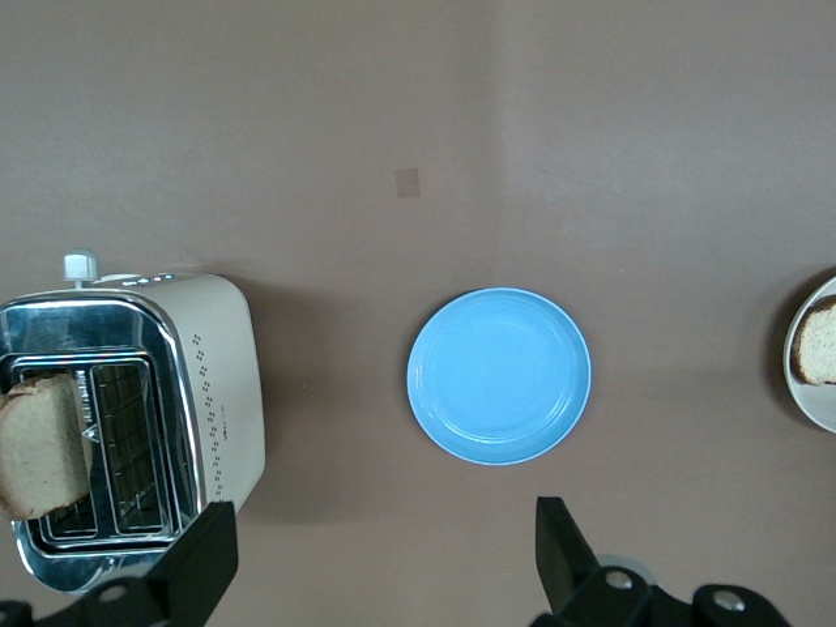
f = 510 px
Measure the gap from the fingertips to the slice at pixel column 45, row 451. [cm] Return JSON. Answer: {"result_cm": 34.3}
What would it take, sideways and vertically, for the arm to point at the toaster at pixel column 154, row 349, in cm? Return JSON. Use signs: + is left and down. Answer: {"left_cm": 18.8, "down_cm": -2.1}
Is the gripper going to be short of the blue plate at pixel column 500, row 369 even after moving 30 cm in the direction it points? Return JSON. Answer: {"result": true}
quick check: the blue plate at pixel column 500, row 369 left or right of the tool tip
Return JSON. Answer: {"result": "right"}
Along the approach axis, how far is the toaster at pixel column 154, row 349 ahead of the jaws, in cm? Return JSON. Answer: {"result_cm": 21.0}
